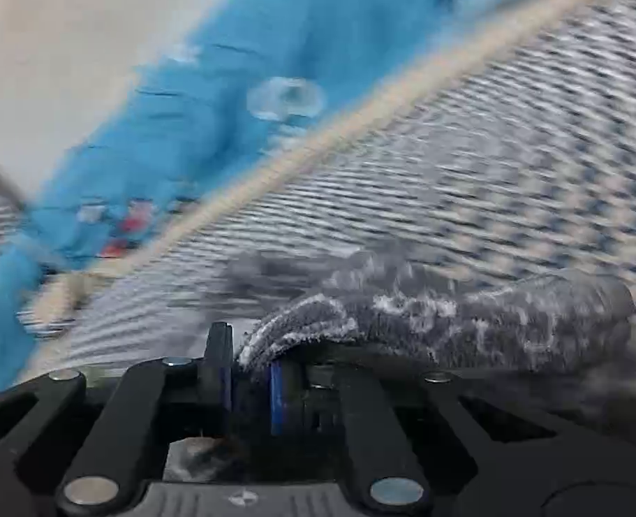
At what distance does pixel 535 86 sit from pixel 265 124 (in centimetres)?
30.0

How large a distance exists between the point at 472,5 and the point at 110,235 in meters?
0.630

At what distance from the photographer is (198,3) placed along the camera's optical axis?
0.559 meters

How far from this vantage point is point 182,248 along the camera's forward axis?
0.623 m

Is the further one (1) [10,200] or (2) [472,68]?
(1) [10,200]

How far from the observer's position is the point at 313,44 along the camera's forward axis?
0.462m

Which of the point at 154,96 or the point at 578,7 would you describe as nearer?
the point at 578,7

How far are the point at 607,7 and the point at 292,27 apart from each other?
0.288 metres

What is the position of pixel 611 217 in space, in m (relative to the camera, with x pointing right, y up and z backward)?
(0.151, 0.017, -0.235)

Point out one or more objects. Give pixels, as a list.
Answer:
- grey garment [449,325]

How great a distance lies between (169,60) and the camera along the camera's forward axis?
21.53 inches

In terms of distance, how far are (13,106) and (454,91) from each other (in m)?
0.733

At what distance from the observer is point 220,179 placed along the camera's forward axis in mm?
597

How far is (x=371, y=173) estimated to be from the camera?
424 millimetres

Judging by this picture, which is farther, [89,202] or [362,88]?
[89,202]

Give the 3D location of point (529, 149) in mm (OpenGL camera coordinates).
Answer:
(135, 65, -305)

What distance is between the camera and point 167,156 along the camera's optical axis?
62.0 centimetres

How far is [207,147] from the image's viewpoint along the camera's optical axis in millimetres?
583
